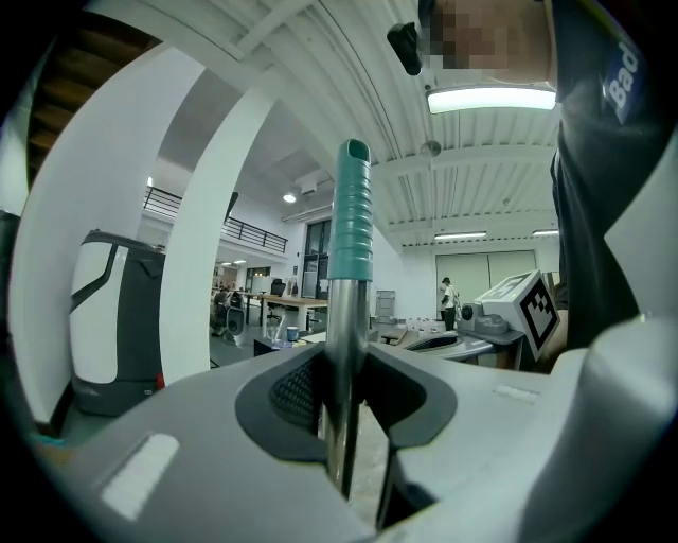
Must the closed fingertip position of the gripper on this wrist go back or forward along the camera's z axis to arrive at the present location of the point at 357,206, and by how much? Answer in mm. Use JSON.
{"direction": "back", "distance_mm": 26}

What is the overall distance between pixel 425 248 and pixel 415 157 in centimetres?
368.2

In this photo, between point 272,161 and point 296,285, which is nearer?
point 272,161

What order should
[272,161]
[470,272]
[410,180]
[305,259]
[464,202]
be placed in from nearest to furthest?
[410,180]
[464,202]
[470,272]
[272,161]
[305,259]

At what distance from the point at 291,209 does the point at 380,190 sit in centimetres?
622.7

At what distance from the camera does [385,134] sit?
1.429 meters

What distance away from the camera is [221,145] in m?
0.568

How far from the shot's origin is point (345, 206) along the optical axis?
0.083 m

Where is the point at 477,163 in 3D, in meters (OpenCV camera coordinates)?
(1.567, -1.184, 1.321)

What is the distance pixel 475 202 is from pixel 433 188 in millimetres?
973

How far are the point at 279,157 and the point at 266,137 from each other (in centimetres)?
86.7

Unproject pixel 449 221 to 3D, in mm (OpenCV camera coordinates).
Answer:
(2367, -985, 3053)

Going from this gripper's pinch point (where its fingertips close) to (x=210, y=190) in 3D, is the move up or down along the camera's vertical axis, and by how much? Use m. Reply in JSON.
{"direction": "up", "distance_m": 0.394}

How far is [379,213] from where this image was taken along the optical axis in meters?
2.960

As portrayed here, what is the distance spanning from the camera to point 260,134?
3549 millimetres

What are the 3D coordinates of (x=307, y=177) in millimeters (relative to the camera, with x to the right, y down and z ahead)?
(-1292, -3337, 5510)

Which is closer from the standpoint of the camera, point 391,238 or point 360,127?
point 360,127

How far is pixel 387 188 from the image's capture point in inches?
93.67

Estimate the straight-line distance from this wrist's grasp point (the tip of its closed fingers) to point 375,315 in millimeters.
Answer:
5481

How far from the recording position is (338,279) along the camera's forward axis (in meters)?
0.078

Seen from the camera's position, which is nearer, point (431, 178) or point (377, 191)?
point (431, 178)

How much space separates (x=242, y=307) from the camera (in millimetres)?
2438

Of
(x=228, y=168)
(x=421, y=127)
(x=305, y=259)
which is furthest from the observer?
(x=305, y=259)

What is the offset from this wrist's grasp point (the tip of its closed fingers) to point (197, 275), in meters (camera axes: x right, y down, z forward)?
(-0.602, -0.015, 0.414)

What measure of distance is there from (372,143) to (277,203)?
6.706 m

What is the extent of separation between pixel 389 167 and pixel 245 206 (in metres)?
6.634

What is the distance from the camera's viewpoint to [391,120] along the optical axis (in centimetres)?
124.7
